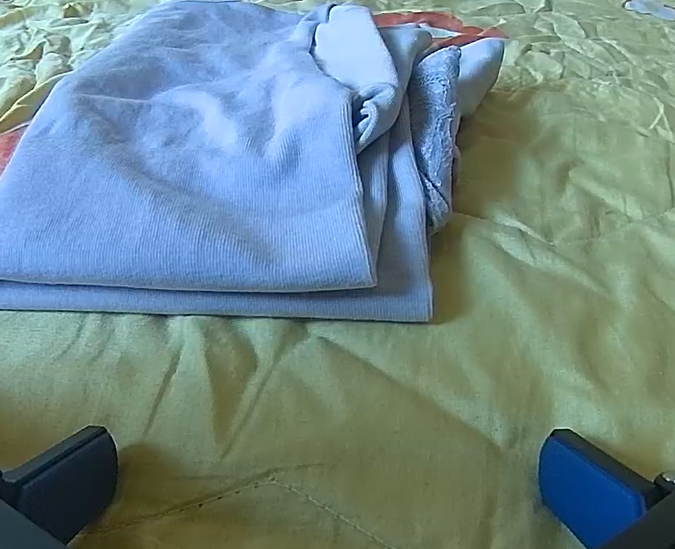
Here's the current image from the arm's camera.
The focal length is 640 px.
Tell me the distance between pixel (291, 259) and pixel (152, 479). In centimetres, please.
6.7 centimetres or so.
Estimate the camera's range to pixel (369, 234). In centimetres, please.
I'd estimate 18.4 centimetres.
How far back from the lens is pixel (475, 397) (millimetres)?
Looks like 161 millimetres.
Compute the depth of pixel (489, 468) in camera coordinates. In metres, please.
I'd estimate 0.144 metres.
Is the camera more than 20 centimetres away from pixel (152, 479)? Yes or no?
No.
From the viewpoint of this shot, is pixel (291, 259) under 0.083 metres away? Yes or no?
No.
